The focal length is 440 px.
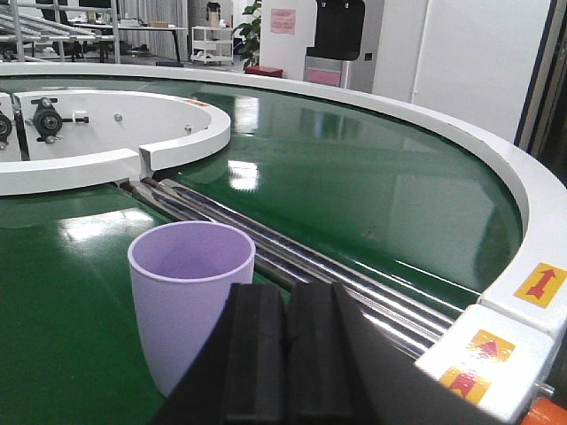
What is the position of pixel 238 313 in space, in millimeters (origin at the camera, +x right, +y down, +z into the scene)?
(-10, 26, 99)

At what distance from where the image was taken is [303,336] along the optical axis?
9.5 cm

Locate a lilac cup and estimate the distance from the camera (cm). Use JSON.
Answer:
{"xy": [193, 305], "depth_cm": 24.7}

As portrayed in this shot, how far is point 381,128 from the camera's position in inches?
41.76

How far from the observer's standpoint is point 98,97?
1067 mm

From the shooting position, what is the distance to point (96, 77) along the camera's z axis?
1.53m

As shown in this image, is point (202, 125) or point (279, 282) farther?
point (202, 125)

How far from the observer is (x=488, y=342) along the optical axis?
30.5 centimetres

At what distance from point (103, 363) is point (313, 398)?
0.29 meters

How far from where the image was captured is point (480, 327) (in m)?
0.32

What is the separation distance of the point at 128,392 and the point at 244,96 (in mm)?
1173

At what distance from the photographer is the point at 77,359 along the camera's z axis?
31.9 cm

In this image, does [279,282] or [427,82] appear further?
[427,82]

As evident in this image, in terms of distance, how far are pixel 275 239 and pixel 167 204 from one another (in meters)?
0.17

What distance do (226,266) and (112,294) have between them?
0.14 meters

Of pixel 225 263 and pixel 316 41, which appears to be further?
pixel 316 41

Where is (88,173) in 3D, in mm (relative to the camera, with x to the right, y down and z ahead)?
(-264, -32, 597)

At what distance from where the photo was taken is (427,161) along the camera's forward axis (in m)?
0.83
